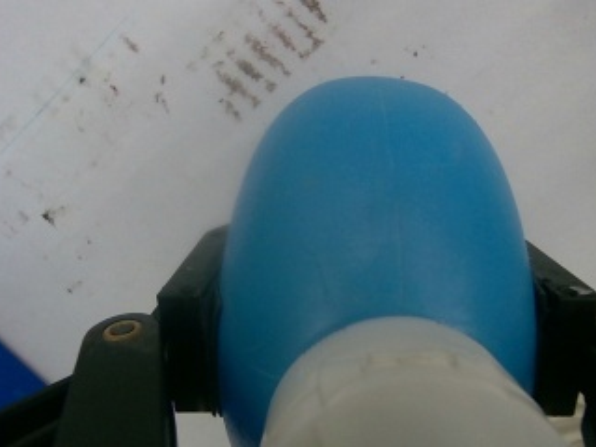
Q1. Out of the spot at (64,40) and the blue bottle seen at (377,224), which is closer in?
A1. the blue bottle seen at (377,224)

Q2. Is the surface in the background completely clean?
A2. No, it has dark smudges and specks on it.

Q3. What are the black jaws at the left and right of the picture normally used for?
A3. They are used for gripping and holding objects.

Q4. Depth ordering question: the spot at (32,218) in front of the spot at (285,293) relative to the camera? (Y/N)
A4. N

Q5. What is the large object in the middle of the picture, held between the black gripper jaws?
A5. a blue bottle

